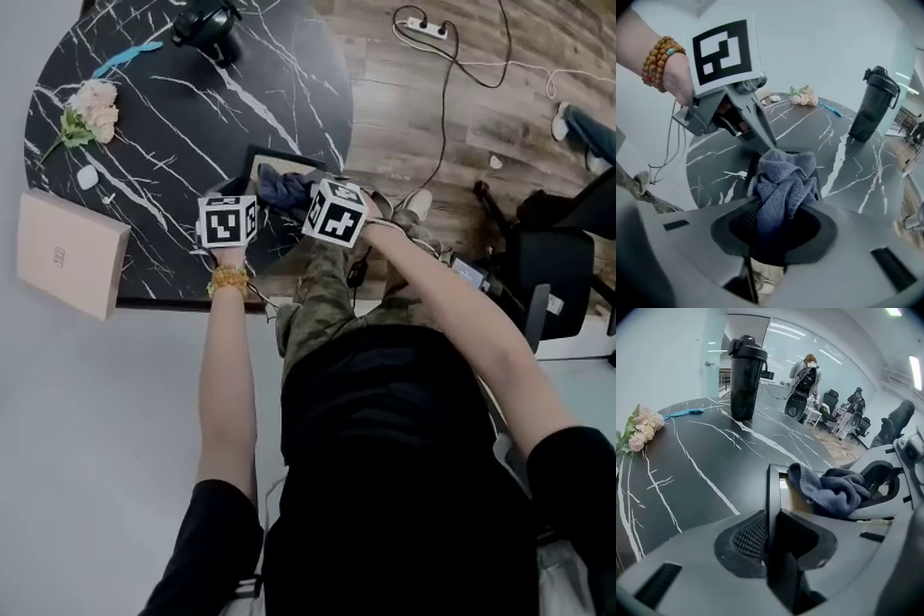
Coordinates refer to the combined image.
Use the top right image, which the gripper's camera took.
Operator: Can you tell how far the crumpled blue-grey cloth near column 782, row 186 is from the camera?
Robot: 9.4 centimeters
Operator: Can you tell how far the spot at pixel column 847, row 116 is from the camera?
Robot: 30.9 centimeters
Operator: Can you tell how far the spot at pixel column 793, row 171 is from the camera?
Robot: 10.2 centimeters
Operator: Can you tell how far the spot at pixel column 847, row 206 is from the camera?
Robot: 10.0 centimeters
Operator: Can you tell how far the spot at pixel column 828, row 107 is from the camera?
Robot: 36.2 centimeters
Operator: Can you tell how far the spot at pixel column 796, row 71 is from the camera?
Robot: 62.4 centimeters
